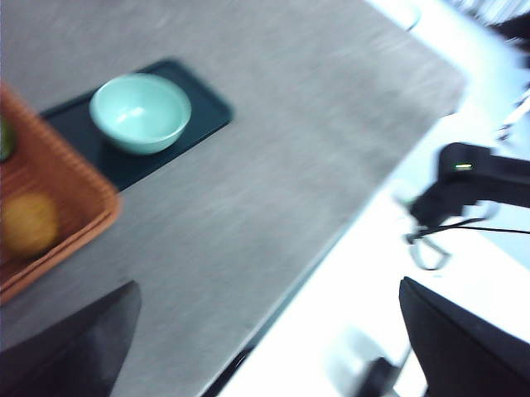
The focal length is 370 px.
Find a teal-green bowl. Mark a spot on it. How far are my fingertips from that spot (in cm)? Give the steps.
Where the fingertips would meet: at (274, 288), depth ≈ 12.3 cm
Teal-green bowl: at (141, 111), depth ≈ 56.4 cm
Forward = object depth - fingertip depth = 56.4 - 12.3 = 44.1 cm
Right of the fingertips ≈ -19.5 cm
Down from the fingertips ≈ -16.1 cm
Distance = √(forward² + right² + down²) = √(44.1² + (-19.5)² + (-16.1)²) = 50.8 cm
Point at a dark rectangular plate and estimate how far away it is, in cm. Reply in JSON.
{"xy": [70, 119], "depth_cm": 54.3}
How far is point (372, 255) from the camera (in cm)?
55.5
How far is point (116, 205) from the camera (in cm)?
41.8
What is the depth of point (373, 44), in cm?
89.9
